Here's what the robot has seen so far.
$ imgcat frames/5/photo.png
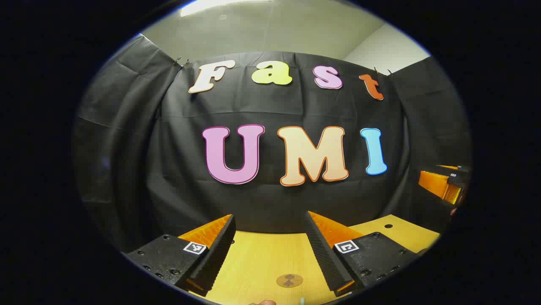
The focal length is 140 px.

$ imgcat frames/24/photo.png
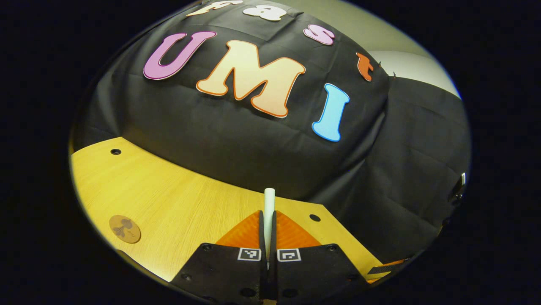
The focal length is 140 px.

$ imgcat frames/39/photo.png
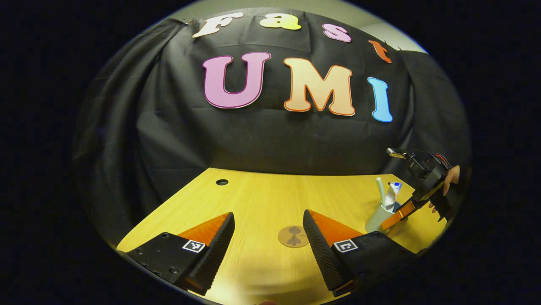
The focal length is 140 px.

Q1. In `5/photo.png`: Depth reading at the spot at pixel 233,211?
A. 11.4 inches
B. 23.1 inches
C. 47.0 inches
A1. B

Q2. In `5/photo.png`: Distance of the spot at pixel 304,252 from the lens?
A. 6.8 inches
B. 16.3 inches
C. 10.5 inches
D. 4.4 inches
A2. B

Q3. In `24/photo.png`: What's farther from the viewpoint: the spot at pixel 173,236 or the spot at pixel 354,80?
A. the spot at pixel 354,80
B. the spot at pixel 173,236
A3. A

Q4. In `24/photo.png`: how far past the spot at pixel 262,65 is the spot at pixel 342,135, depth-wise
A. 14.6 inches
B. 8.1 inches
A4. B

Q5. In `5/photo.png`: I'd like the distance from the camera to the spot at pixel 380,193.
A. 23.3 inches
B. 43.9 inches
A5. A

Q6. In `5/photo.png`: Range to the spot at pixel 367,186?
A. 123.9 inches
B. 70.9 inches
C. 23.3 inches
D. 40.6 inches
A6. C

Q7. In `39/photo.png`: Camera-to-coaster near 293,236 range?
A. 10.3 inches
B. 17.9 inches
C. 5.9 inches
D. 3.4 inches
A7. A

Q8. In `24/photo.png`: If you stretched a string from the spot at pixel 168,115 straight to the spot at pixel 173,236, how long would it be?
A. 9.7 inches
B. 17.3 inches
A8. B

